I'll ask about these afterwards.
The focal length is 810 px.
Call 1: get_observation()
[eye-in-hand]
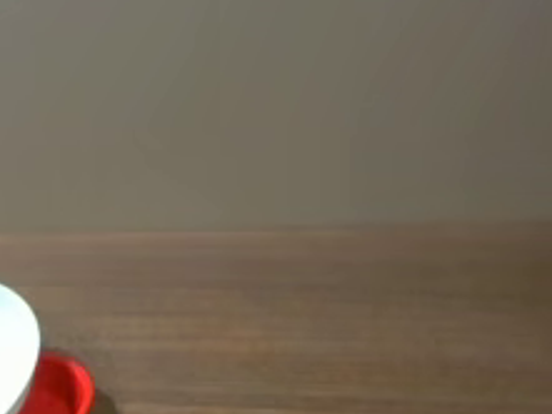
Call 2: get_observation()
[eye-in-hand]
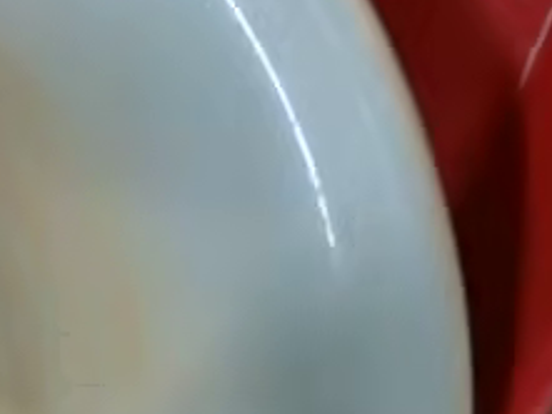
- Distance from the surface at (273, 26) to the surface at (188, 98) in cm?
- About 1.2cm, straight-line.
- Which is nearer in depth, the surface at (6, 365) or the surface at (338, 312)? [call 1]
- That's the surface at (6, 365).
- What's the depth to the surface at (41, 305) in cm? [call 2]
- The surface at (41, 305) sits about 9.9cm away.
